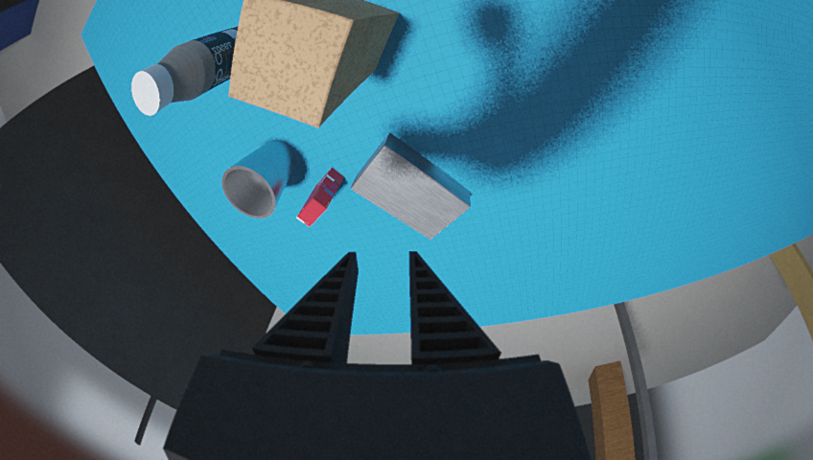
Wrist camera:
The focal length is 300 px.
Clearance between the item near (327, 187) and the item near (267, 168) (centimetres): 2.3 cm
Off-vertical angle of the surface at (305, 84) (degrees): 90°
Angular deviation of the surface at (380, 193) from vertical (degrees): 90°
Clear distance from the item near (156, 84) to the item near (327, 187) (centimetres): 12.5 cm
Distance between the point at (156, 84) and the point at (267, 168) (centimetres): 12.5 cm
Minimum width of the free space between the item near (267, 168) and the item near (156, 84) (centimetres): 6.9 cm
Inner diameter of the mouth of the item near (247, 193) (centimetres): 5.2 cm
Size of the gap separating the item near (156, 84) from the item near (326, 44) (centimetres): 4.9 cm
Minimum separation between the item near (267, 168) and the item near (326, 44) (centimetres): 9.2 cm
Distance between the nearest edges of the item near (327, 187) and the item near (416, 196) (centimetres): 1.4 cm
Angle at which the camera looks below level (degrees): 46°
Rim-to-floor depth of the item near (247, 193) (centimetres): 5.7 cm
